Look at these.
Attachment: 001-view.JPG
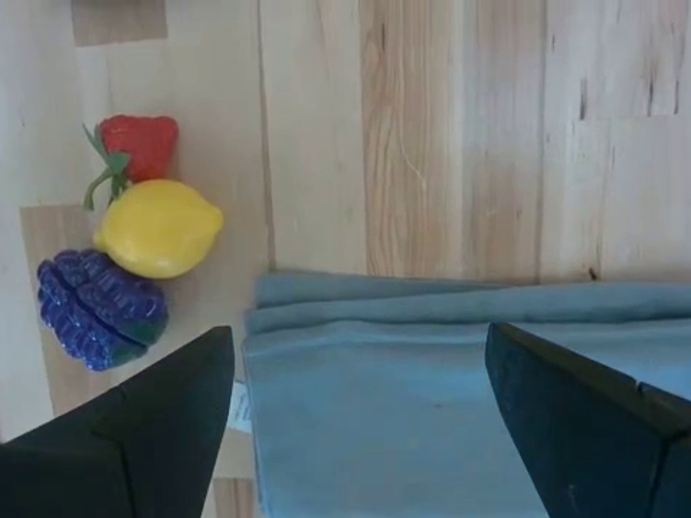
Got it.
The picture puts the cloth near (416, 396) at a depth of 22 cm.
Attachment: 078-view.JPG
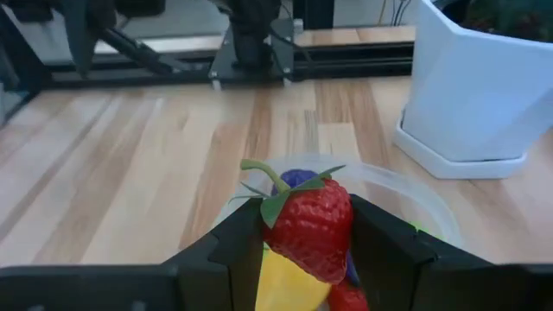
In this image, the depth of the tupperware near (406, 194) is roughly 23 cm.
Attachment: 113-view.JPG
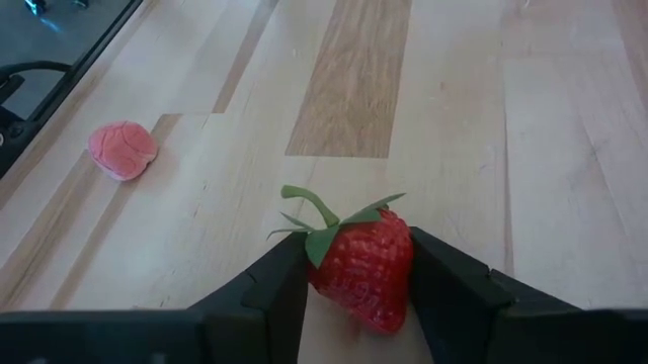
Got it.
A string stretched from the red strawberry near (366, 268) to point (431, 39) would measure 13 cm.
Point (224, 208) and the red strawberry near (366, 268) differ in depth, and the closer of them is the red strawberry near (366, 268).
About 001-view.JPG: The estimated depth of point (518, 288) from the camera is 21 cm.
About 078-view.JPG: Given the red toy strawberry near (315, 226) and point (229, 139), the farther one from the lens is point (229, 139).
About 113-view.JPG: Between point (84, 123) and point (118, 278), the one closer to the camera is point (118, 278).
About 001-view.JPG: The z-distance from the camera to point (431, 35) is 20 cm.
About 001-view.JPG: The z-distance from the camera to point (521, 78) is 20 cm.
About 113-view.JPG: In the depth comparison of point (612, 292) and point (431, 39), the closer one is point (612, 292).
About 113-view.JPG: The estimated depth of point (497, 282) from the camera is 7 cm.
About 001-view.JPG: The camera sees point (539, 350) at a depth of 9 cm.
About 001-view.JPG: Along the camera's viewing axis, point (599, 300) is 21 cm out.
